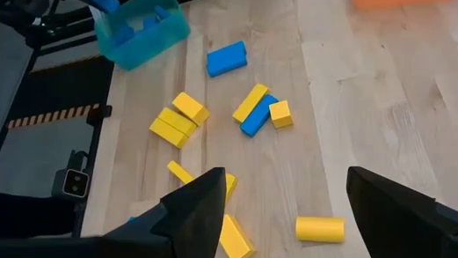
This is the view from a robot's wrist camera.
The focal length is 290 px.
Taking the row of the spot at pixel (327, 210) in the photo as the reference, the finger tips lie above it.
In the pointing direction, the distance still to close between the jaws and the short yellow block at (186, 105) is 15.2 inches.
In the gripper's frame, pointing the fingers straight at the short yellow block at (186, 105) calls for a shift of 5.6 inches to the left and 3.1 inches down.
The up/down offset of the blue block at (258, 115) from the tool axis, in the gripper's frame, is 3.4 inches down.
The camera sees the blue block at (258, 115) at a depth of 18.4 inches.
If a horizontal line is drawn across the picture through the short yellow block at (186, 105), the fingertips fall below it.
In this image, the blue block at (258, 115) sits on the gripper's left.
